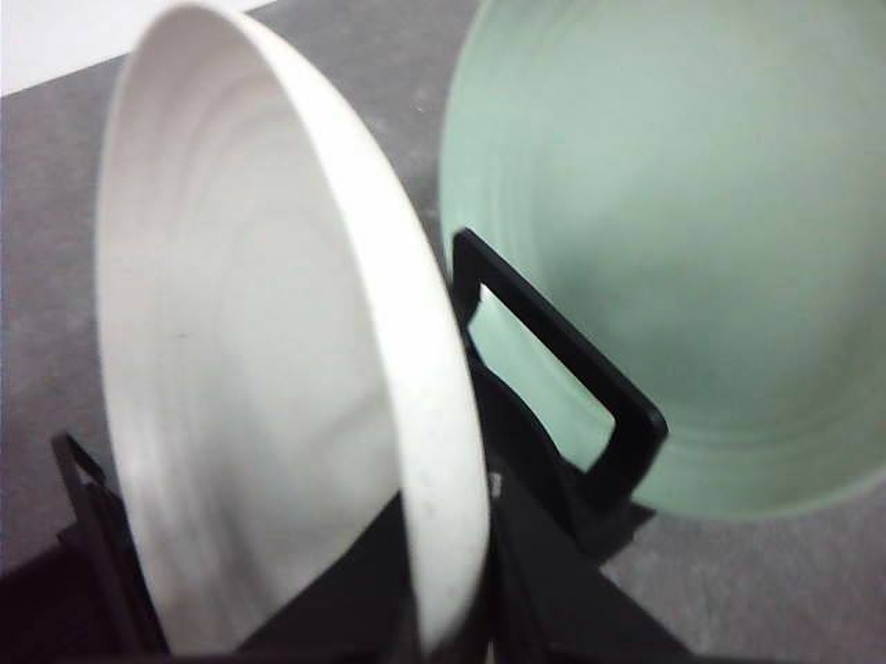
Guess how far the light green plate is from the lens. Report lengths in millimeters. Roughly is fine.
211

